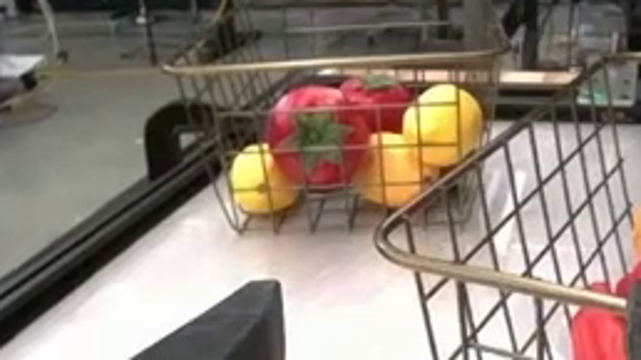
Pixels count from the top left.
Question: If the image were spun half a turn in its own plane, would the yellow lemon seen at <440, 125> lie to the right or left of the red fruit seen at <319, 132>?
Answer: left

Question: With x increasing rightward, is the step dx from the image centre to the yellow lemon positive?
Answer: yes

